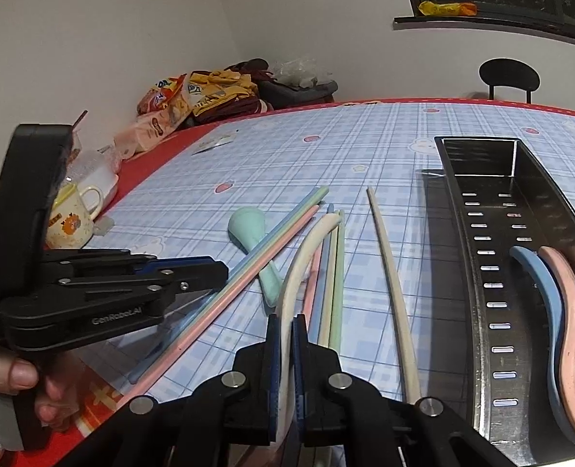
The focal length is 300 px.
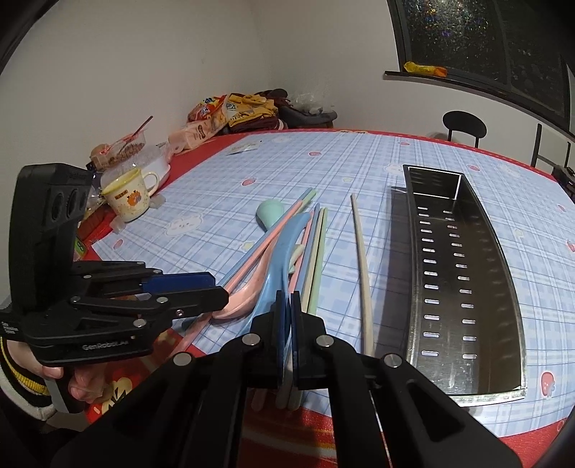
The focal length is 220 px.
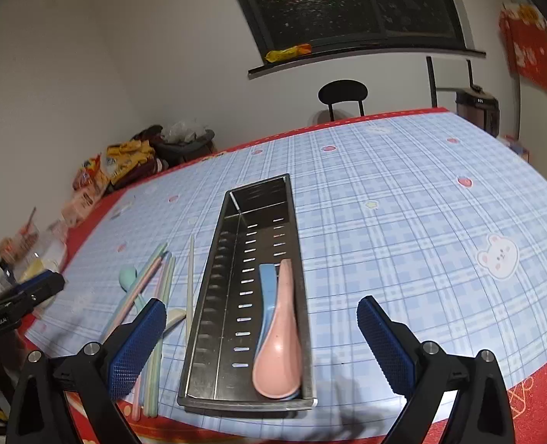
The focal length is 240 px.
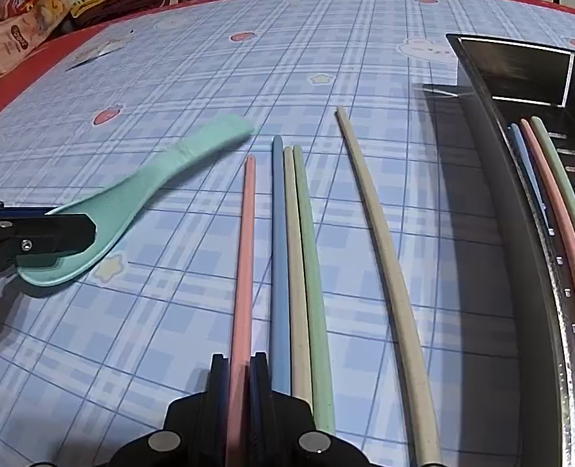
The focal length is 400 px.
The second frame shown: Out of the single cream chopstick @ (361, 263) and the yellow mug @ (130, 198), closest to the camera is the single cream chopstick.
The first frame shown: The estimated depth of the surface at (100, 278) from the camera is 13.1 centimetres.
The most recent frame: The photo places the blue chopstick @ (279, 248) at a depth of 16.3 centimetres.
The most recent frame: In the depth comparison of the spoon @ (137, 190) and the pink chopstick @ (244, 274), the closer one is the pink chopstick.
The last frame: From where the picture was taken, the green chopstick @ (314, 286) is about 14.7 centimetres away.
